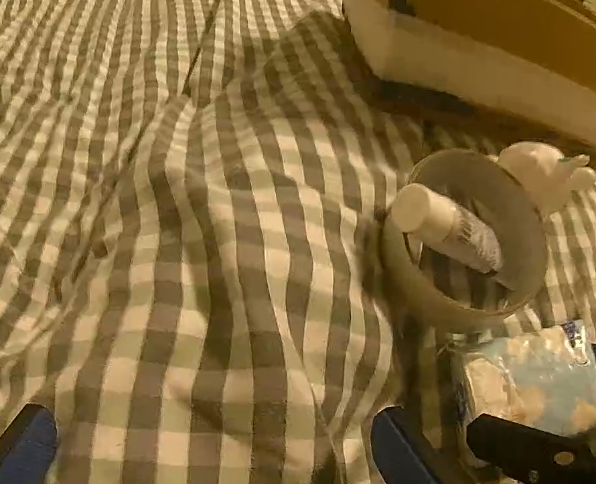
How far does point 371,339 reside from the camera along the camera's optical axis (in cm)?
15.0

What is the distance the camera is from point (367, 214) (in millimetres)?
188

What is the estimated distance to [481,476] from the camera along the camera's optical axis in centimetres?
13.9

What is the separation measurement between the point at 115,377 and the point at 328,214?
0.337 ft

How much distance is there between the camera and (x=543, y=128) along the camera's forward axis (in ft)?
0.82

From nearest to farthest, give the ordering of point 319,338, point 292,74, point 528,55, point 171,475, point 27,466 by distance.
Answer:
point 27,466 → point 171,475 → point 319,338 → point 528,55 → point 292,74

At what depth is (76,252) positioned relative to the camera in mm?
185

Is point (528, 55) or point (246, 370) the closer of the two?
point (246, 370)

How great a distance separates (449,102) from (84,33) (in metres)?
0.33

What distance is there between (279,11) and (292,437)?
0.41m

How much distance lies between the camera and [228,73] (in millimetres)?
297

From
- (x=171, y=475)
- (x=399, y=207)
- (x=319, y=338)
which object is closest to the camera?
(x=171, y=475)

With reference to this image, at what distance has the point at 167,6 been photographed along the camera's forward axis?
38.3 centimetres

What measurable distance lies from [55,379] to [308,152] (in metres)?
0.14

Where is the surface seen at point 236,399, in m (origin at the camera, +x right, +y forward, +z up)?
(-0.017, 0.111, -0.045)

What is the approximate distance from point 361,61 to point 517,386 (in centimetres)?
22.1

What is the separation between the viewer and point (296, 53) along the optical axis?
29.1 cm

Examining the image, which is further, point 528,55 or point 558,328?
point 528,55

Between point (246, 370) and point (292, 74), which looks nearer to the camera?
point (246, 370)

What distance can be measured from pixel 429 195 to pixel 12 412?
0.547 ft

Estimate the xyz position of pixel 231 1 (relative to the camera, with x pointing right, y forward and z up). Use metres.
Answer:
(-0.057, 0.387, 0.262)

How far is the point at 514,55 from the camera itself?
0.21 m

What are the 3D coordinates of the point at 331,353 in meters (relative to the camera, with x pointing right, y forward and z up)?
(0.012, 0.136, -0.037)
